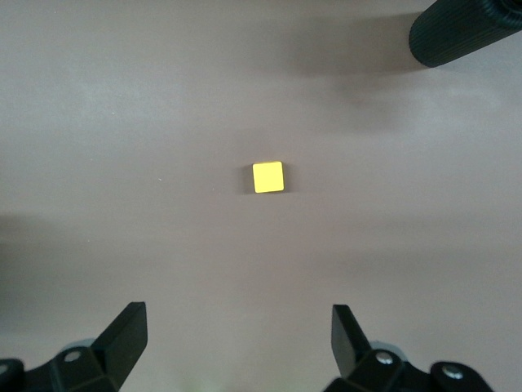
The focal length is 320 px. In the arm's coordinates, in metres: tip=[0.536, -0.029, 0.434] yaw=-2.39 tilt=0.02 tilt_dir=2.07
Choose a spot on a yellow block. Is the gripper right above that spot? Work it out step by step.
Yellow block: at (269, 180)
Spot straight below the gripper: (256, 197)
Gap right in the picture ≈ 0.025 m
Gap up in the picture ≈ 0.037 m
Picture right, in the arm's axes = (cos(yaw), sin(yaw)) = (cos(-2.39), sin(-2.39)) = (-0.731, -0.683)
Picture up, in the arm's axes = (-sin(yaw), cos(yaw)) = (0.683, -0.731)
Move = gap right × picture right + gap up × picture up = 0.025 × (-0.731, -0.683) + 0.037 × (0.683, -0.731) = (0.007, -0.044) m
Goal = tip + move = (0.536, -0.029) + (0.007, -0.044) = (0.543, -0.073) m
Distance to move = √(0.007² + (-0.044)²) = 0.045 m
Lined up (within 0.02 m)? 0.045 ≥ 0.02, so no
